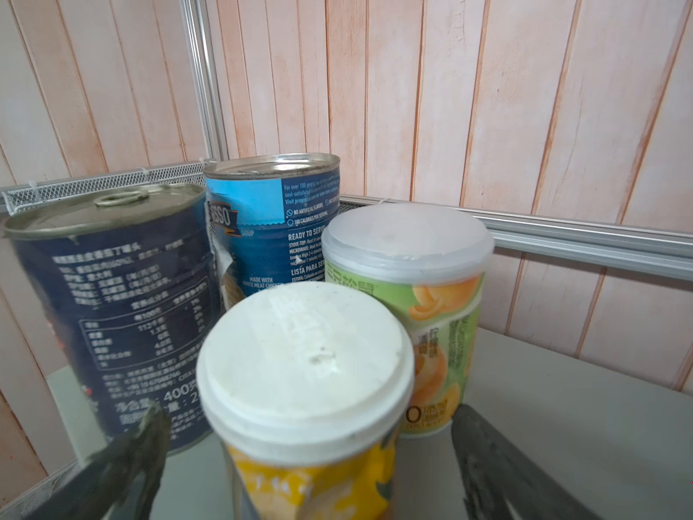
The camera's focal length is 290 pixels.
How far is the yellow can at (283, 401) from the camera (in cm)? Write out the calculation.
Physical size ≈ 5.4 cm
Edges: (201, 401), (408, 401)
Size in the image = 408 - 201 = 207 px
Distance = focal length × physical size / size in the image = 290 × 5.4 / 207 = 7.6 cm
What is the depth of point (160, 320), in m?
0.114
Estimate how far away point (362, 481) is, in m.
0.075
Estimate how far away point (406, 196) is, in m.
0.409
